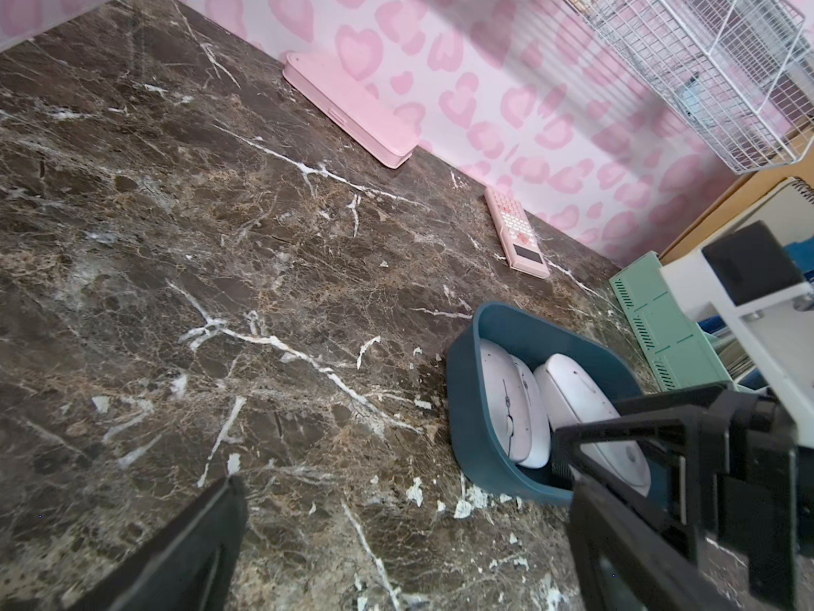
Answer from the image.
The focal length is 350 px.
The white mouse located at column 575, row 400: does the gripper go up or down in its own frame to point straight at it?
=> down
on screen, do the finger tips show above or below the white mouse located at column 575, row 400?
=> below
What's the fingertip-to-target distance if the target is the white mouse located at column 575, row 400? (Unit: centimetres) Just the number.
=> 16.6
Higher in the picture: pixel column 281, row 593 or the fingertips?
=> the fingertips
